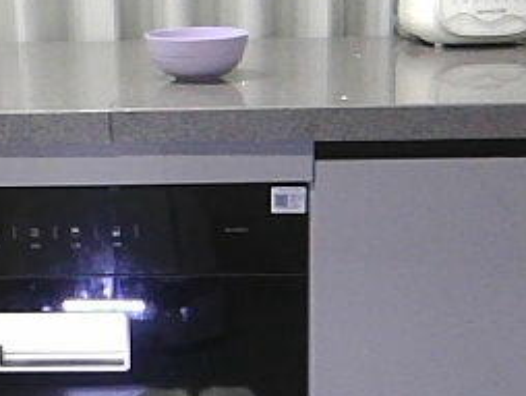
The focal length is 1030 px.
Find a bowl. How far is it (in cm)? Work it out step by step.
Position in the image: (187, 52)
Opposite edges: (152, 53), (241, 53)
Size in the image = 241 - 152 = 89 px
Actual size ≈ 10.9 cm
Distance = focal length * actual size / size in the image = 1030 * 10.9 / 89 = 126.1 cm
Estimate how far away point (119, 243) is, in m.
1.188
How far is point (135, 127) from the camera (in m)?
1.119
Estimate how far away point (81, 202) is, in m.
1.157
